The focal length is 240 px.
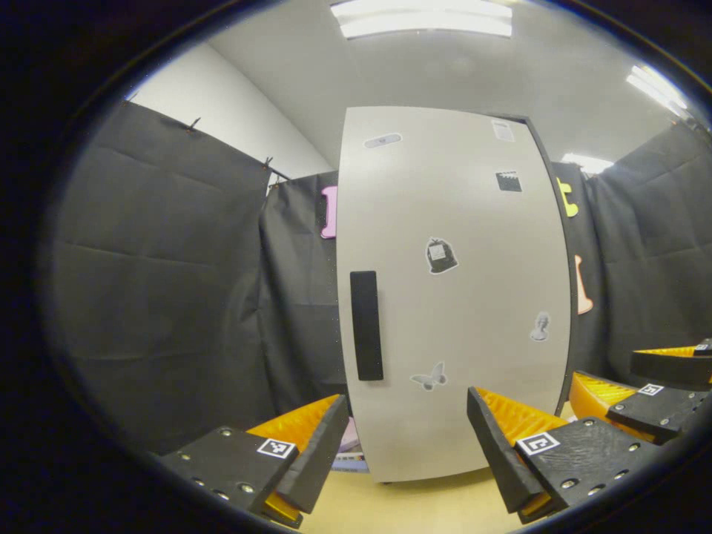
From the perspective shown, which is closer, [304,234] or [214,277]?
[214,277]

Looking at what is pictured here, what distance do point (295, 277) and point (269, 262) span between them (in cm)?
17.8

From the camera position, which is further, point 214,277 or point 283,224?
point 283,224

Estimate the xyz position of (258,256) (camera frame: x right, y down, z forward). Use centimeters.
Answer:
(-53.0, -6.5, 120.8)

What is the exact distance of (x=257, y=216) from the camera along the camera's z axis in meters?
1.255

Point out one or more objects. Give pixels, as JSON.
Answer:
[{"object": "cabinet", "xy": [453, 297]}, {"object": "black cloth wall", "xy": [160, 282]}, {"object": "dark vertical handle", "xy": [366, 325]}]

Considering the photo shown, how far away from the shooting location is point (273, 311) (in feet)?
3.646

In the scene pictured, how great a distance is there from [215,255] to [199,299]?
239mm

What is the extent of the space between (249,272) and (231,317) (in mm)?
279

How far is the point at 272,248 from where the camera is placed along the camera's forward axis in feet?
3.902

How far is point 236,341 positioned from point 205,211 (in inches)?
26.95

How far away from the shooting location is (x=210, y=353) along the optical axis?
824mm

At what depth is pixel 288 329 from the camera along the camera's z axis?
3.528ft

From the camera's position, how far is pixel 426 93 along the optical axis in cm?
154.5

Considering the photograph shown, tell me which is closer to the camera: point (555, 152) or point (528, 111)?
point (528, 111)

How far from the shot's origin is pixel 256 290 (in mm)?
1129

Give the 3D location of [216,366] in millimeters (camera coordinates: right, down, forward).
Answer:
(-634, 473, 825)

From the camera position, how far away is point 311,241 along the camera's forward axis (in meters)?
1.194
